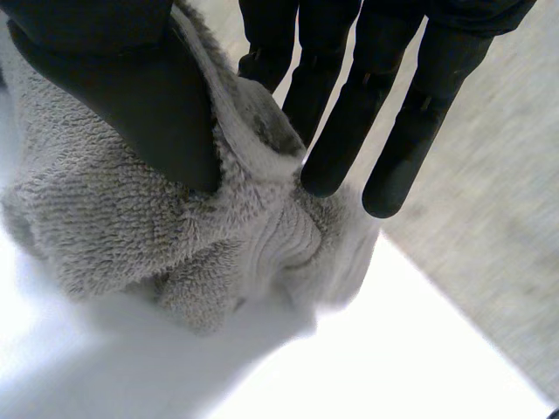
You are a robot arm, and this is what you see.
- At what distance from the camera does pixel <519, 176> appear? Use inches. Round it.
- It's 19 inches away.
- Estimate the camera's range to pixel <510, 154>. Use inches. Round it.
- 19 inches.
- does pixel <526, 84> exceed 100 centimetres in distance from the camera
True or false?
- False
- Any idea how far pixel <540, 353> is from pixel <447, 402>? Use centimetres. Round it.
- I'd say 25 centimetres.
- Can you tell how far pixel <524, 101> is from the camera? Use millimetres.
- Roughly 474 millimetres.
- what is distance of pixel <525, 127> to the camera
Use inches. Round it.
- Somewhere near 19 inches.
